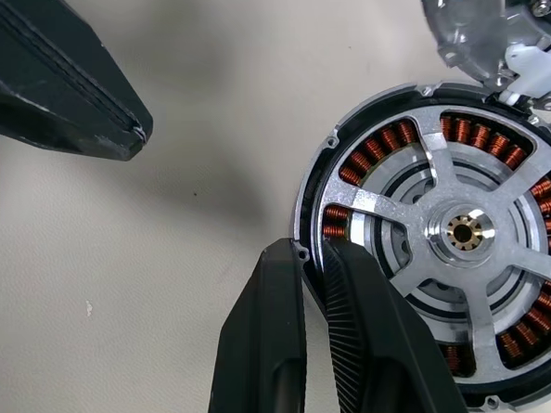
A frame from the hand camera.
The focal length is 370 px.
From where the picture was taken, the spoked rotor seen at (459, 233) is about 105 mm away.
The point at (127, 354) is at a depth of 115 mm.
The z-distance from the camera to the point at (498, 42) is 100 mm.
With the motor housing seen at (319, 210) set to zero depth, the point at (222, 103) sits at 25 mm.
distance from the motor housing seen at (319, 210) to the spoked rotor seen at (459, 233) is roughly 40 mm
